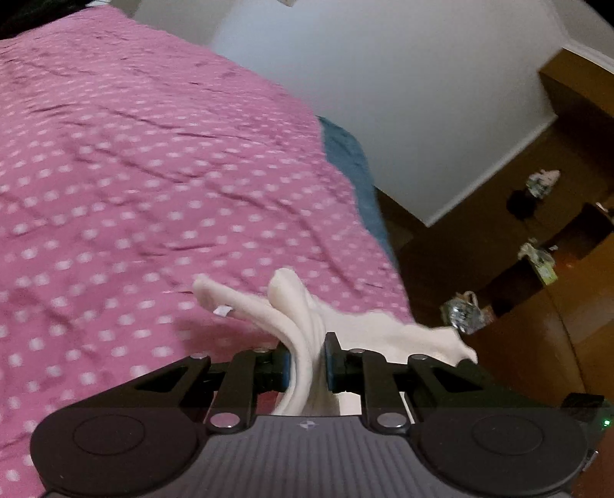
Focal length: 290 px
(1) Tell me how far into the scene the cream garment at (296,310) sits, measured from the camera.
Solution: About 15cm.
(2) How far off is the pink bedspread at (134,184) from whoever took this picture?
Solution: About 25cm.
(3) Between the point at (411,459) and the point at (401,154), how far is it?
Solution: About 254cm.
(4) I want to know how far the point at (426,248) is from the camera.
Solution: About 276cm.
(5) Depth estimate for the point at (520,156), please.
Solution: About 205cm.
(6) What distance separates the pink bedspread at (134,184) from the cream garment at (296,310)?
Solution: About 23cm.
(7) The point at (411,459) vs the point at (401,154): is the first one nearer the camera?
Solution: Yes.
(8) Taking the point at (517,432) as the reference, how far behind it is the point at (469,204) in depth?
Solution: About 241cm.
